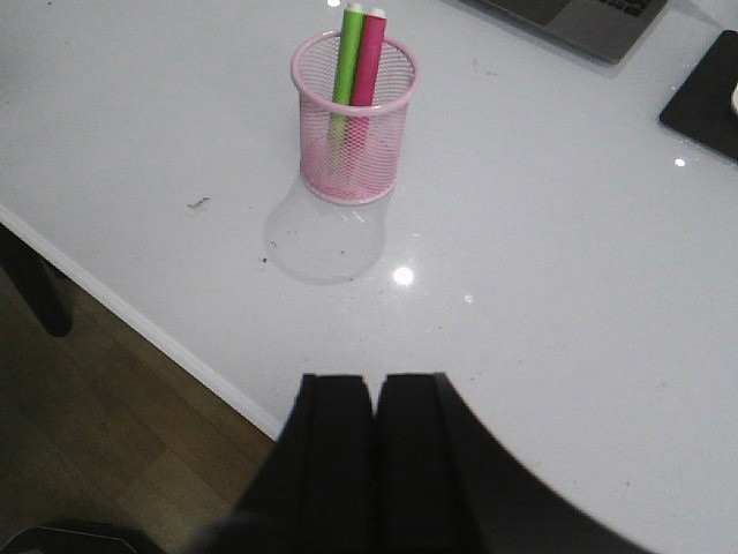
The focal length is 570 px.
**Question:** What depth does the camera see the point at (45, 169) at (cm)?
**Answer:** Measured from the camera, the point at (45, 169) is 45.3 centimeters away.

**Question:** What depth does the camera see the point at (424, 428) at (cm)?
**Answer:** Measured from the camera, the point at (424, 428) is 9.8 centimeters away.

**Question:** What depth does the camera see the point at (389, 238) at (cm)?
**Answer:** Measured from the camera, the point at (389, 238) is 44.0 centimeters away.

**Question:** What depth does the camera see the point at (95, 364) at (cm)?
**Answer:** Measured from the camera, the point at (95, 364) is 116.2 centimeters away.

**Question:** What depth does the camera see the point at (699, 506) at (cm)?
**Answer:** Measured from the camera, the point at (699, 506) is 34.4 centimeters away.

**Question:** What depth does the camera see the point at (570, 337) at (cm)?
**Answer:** Measured from the camera, the point at (570, 337) is 40.2 centimeters away.

